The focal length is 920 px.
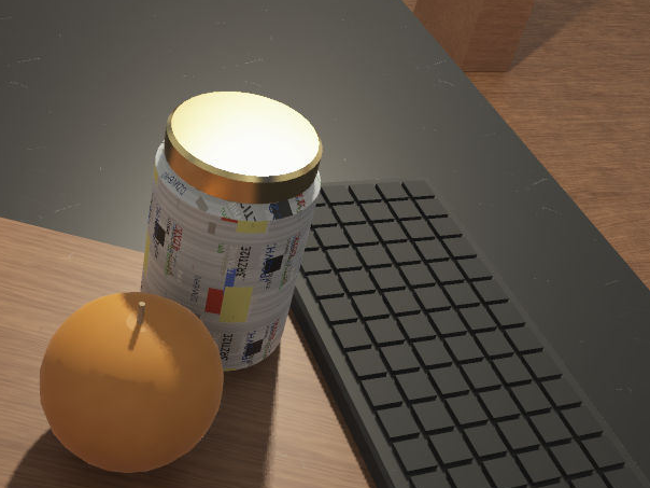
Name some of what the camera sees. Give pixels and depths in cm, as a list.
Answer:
- jar (232, 217): 38.5 cm

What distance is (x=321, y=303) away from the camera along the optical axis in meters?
0.484

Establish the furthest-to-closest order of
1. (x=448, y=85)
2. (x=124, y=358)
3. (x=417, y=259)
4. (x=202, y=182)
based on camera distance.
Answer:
1. (x=448, y=85)
2. (x=417, y=259)
3. (x=202, y=182)
4. (x=124, y=358)

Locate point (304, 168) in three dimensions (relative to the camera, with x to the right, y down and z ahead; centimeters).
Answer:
(-0.9, -3.2, 39.0)

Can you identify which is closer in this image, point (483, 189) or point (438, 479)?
point (438, 479)

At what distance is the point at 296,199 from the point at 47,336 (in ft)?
0.479

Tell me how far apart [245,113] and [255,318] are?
0.094 meters

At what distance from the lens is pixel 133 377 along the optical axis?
0.356m

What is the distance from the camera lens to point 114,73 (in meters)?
0.647

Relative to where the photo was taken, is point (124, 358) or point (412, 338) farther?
point (412, 338)

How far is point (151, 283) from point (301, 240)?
0.075 meters

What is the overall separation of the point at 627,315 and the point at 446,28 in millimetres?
1940

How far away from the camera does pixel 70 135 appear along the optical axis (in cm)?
58.0

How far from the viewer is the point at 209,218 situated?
387 millimetres

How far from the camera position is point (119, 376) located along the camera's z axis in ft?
1.164

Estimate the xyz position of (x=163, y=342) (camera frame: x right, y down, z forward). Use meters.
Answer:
(-0.064, 0.039, 0.366)

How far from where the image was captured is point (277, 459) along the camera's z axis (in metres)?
0.420

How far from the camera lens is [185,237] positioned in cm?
39.8
